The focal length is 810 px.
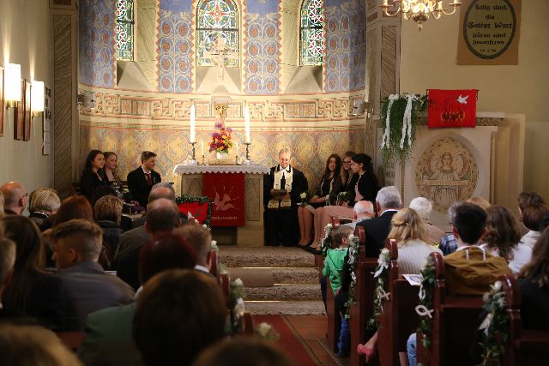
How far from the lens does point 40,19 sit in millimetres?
11180

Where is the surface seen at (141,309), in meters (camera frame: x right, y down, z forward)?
(-0.33, 0.31, 1.99)

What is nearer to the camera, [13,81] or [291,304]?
[13,81]

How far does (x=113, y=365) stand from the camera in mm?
2787

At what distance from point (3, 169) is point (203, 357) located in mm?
7666

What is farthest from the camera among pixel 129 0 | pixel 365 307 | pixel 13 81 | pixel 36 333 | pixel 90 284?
pixel 129 0

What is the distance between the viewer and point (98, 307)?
12.5 feet

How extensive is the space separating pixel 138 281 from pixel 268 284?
16.7 ft

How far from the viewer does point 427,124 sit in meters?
10.9

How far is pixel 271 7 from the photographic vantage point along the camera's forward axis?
572 inches

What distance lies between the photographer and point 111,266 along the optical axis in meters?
5.97

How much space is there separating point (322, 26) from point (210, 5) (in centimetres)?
207

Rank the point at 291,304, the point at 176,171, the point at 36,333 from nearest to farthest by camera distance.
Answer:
the point at 36,333
the point at 291,304
the point at 176,171

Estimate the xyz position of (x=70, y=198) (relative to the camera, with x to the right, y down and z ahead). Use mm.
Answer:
(-1441, 109, 5730)

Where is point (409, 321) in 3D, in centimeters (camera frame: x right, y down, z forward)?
(90, 93, 541)

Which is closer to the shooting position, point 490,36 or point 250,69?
point 490,36

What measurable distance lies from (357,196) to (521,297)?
7.85 metres

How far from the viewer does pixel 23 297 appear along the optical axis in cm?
363

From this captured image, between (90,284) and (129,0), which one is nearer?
(90,284)

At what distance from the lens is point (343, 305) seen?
23.5 ft

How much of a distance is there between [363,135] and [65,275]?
971 cm

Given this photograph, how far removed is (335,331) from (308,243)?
4.62m

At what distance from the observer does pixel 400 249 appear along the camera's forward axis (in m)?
5.73
